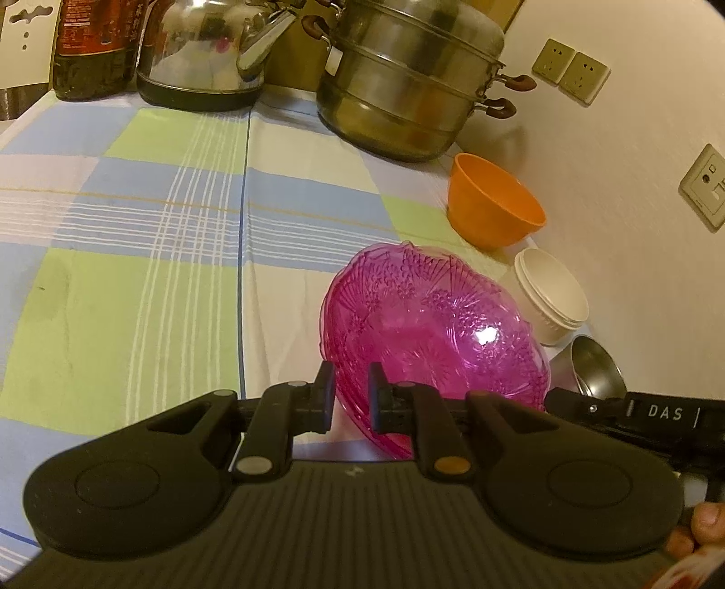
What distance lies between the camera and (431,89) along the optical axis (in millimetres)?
399

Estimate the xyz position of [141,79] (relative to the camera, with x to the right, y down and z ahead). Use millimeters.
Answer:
(-326, -317, 366)

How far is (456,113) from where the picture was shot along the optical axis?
0.45 m

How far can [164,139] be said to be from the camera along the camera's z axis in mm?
346

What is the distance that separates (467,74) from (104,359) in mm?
518

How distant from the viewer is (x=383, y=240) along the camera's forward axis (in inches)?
14.11

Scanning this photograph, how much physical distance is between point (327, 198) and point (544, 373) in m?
0.28

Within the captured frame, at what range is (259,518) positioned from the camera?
0.04 meters

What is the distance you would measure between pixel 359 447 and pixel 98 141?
0.44 metres

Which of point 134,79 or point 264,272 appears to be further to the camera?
point 134,79

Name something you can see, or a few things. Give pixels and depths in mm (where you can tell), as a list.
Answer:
- pink glass plate (430, 330)
- checked tablecloth (136, 254): 234 mm

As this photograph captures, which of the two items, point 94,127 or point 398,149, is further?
point 398,149

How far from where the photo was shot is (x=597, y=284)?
1.345 feet

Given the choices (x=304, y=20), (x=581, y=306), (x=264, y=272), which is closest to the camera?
(x=264, y=272)

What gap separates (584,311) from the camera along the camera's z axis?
0.33 metres

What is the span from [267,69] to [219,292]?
52.3 centimetres

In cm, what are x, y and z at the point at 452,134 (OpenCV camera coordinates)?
(15.7, -24.4, 48.8)

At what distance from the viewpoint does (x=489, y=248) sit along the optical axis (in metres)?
0.42
